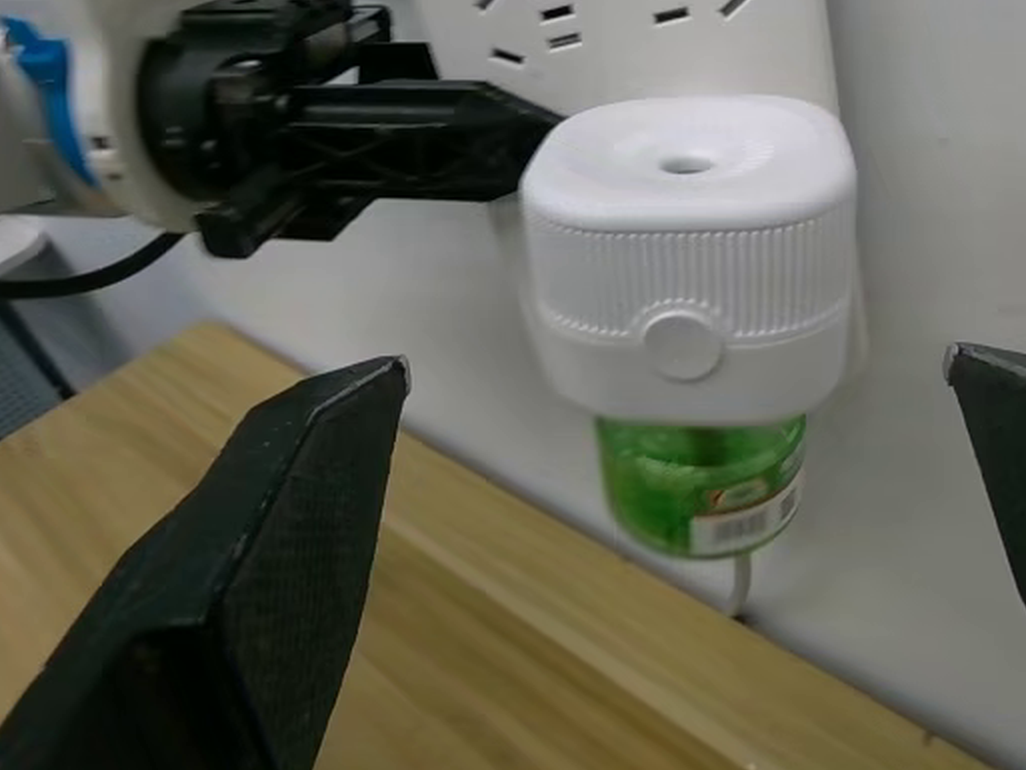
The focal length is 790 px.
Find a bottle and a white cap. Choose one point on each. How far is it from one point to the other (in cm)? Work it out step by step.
Bottle: at (697, 493), depth ≈ 17.3 cm
White cap: at (691, 219), depth ≈ 12.0 cm
Difference across the image ≈ 5.6 cm
Depth difference = 17.3 - 12.0 = 5.3 cm
Total distance = sqrt(difference across the image^2 + depth difference^2) = sqrt(5.6^2 + 5.3^2) = 7.7 cm
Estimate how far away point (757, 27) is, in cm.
16.6
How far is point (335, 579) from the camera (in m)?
0.078
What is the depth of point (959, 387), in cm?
10.3
